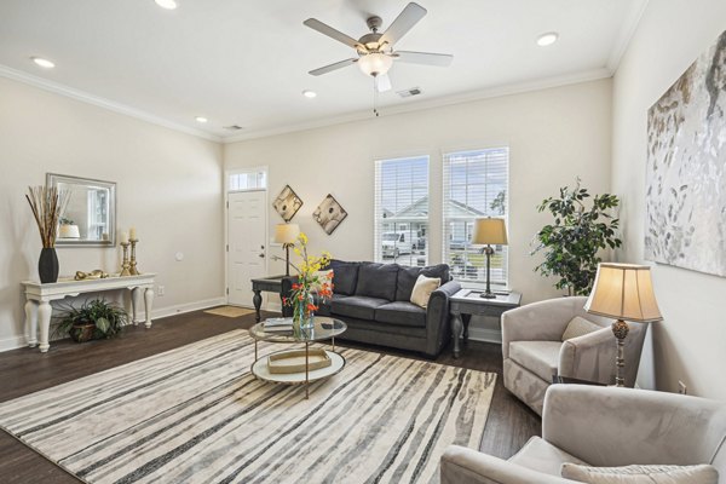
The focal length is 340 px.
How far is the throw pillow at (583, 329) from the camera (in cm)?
255.5
